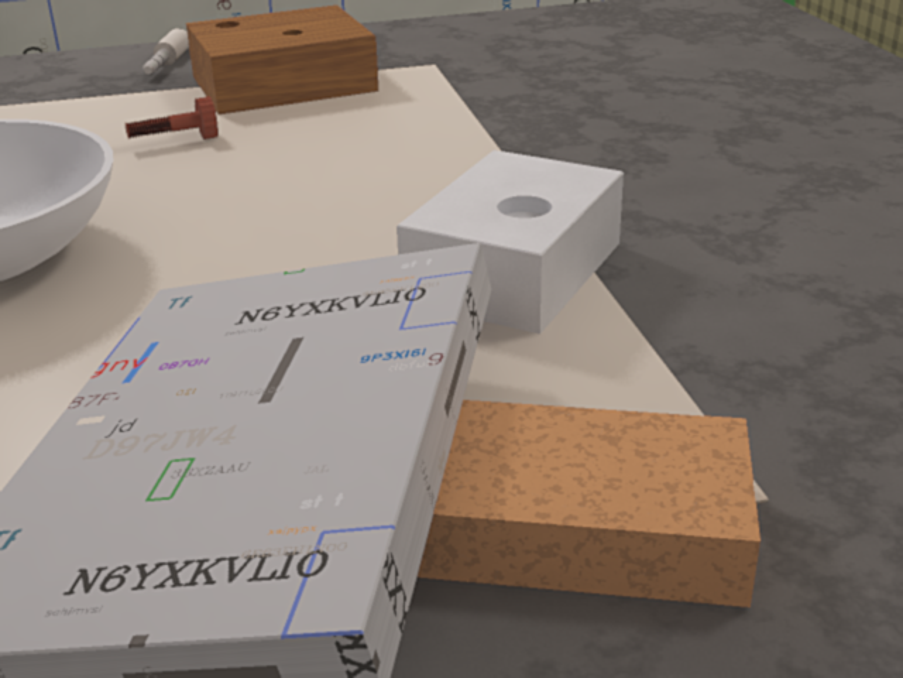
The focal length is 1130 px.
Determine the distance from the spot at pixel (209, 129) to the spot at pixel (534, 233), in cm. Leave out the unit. 21.6
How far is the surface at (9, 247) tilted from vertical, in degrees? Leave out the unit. 27
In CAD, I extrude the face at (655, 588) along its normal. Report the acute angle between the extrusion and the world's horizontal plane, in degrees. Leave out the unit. 0
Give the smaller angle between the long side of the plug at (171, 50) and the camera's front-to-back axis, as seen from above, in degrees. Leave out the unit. 6
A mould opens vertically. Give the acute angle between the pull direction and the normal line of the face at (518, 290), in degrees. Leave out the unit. 90
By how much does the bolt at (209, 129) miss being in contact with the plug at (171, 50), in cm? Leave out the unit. 9.0
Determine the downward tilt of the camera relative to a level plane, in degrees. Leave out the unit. 31
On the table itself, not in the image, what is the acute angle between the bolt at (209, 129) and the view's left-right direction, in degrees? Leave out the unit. 24
